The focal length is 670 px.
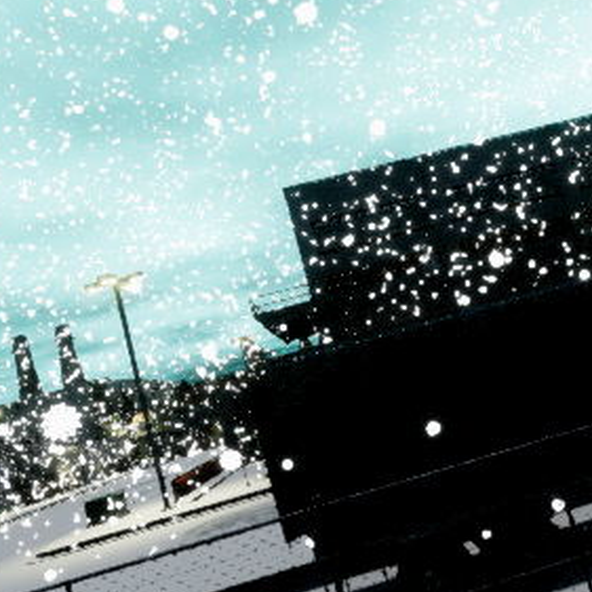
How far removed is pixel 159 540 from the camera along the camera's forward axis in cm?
2304

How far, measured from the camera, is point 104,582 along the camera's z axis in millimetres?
18354

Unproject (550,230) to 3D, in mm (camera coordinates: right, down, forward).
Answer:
(13973, -3573, 34826)

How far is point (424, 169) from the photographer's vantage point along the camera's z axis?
39.1 meters

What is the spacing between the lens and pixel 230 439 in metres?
45.9

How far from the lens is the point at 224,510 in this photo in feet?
84.1

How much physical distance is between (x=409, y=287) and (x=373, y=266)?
7.92 ft

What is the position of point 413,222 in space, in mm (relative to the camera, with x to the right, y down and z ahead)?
(7180, -4354, 39052)

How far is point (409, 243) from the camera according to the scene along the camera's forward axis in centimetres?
3877

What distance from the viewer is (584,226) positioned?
37.8 metres

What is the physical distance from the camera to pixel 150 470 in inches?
3237

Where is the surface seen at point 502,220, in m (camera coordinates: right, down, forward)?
(12.42, -4.52, 38.50)

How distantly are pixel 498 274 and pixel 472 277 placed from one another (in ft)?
4.94

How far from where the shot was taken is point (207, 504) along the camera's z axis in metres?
26.6
